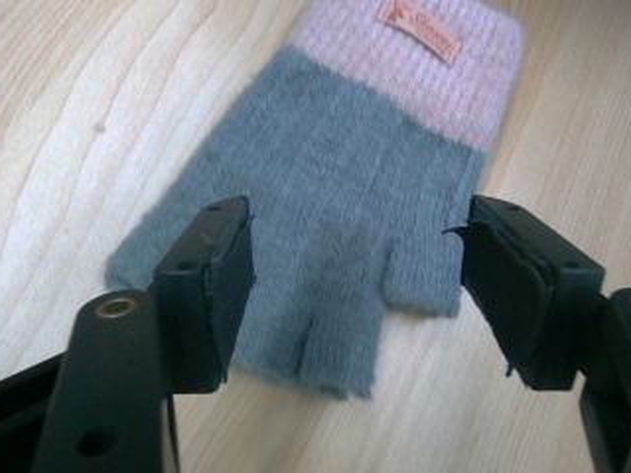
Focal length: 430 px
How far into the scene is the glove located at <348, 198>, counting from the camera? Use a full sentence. Relative to the camera, the glove located at <348, 198> sits at a depth of 17.0 cm.
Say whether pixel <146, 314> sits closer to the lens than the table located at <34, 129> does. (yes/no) Yes
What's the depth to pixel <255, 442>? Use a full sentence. Along the camera's viewing axis, pixel <255, 442> is 14.6 cm out.
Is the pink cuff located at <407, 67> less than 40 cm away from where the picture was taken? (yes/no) Yes
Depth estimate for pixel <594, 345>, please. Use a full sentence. The depth of pixel <594, 345> is 7.4 cm.
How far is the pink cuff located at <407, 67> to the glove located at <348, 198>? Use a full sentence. The glove located at <348, 198> lies at a distance from the pink cuff located at <407, 67> of about 6.6 cm.
